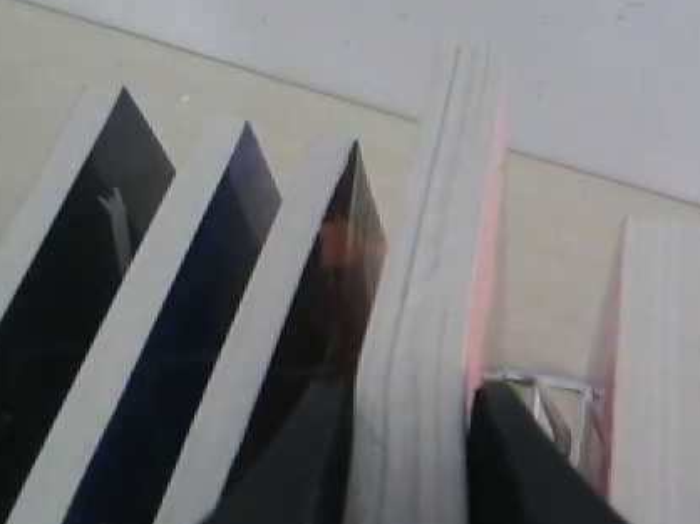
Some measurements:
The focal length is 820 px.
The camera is 36.0 cm above the table.
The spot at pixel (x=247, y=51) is 1.7 cm above the table.
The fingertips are 24.3 cm off the table.
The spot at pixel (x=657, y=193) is 0.0 cm above the table.
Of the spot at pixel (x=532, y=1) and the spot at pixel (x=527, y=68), the spot at pixel (x=532, y=1) is higher.
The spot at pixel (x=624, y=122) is 4.6 cm above the table.
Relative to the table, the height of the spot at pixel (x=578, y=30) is 9.7 cm.
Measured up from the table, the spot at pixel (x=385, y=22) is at 7.1 cm.
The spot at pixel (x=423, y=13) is 8.3 cm above the table.
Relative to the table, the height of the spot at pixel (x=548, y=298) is 0.0 cm.
